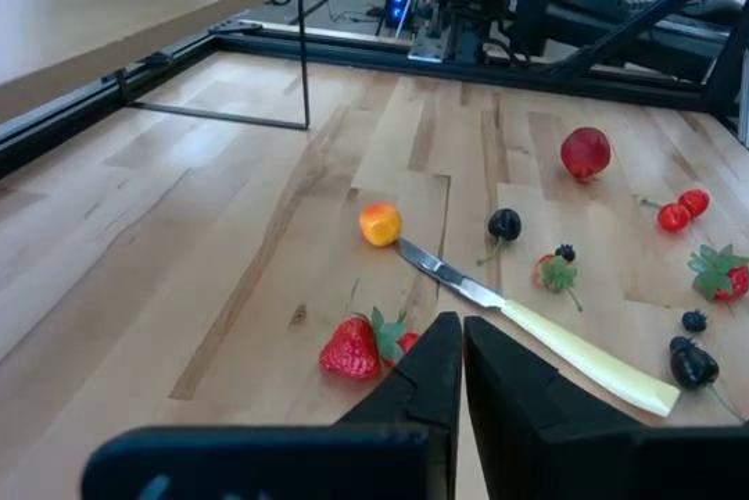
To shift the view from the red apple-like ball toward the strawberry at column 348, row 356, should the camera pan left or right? left
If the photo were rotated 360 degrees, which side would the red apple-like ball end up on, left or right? right
